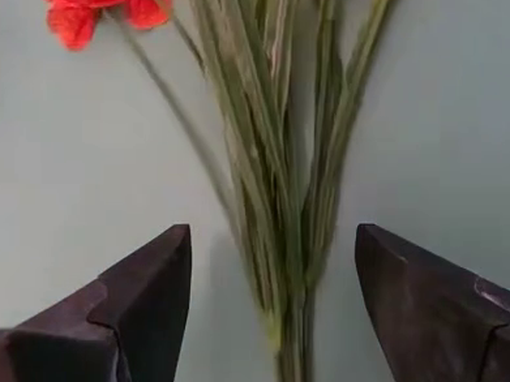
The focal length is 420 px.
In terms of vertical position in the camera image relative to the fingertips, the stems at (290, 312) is further down.
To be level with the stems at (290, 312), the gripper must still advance 6 mm.
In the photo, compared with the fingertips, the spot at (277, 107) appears higher.
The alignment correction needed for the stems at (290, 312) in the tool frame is 6 mm right and 26 mm down.
